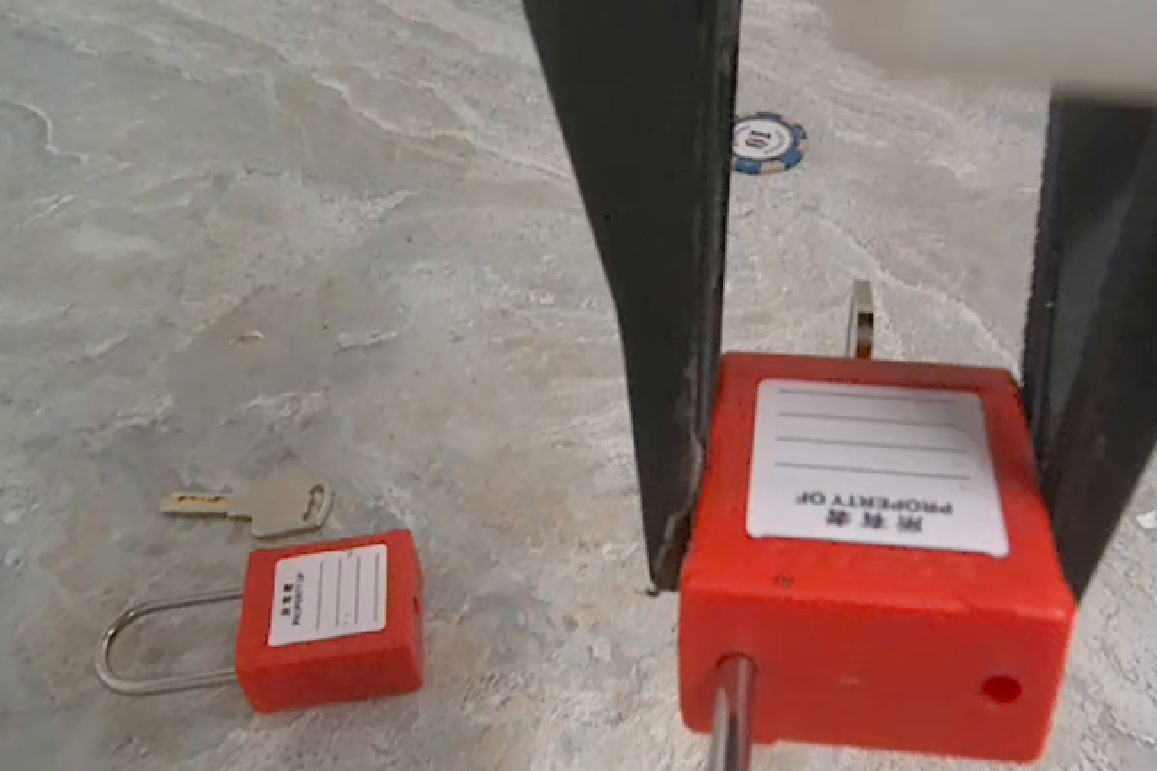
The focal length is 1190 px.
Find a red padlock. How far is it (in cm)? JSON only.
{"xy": [877, 574], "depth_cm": 11.4}
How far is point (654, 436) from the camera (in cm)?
12.8
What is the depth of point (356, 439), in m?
0.391
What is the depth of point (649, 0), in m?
0.105
